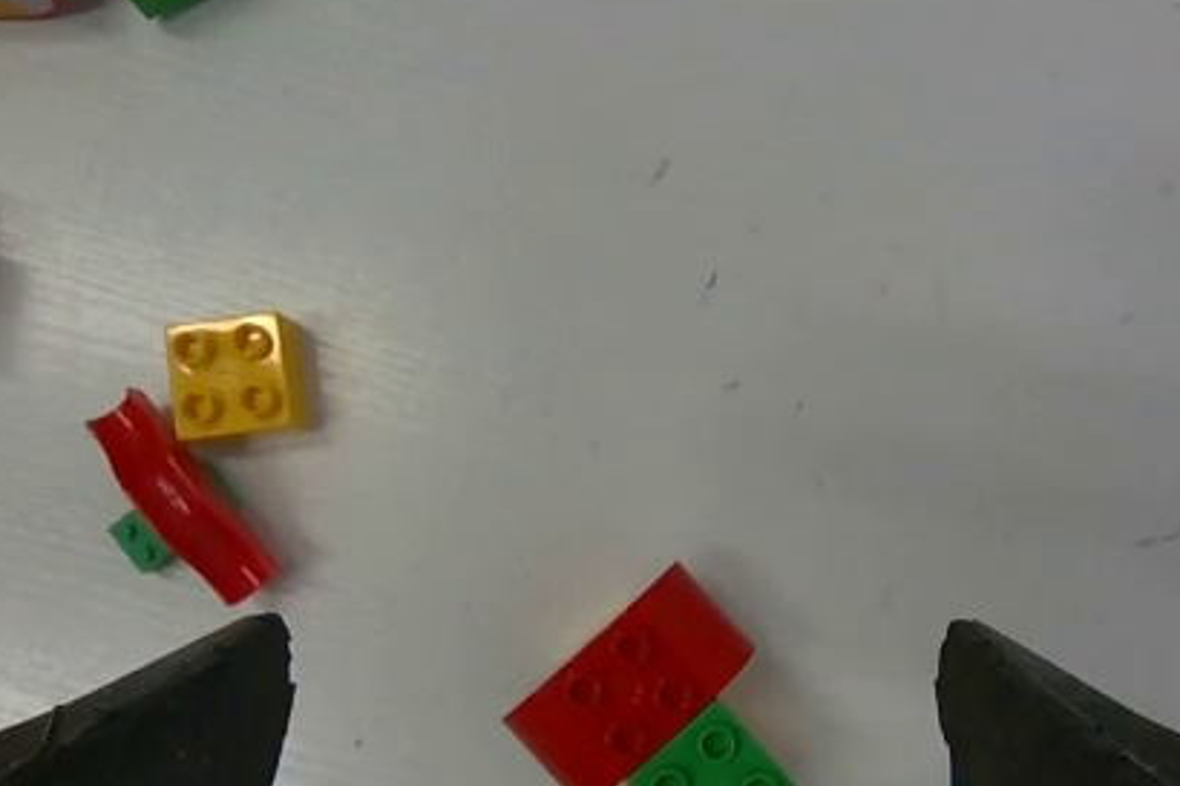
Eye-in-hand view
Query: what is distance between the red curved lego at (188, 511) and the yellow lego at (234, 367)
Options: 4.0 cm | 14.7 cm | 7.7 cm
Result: 4.0 cm
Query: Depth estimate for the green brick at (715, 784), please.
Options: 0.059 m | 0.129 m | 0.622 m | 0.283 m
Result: 0.283 m
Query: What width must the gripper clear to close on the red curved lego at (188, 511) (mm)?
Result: 18 mm
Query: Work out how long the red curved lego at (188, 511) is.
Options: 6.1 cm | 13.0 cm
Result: 6.1 cm
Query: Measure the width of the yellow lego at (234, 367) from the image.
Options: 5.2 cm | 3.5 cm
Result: 3.5 cm
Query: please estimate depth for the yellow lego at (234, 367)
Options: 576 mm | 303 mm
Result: 303 mm
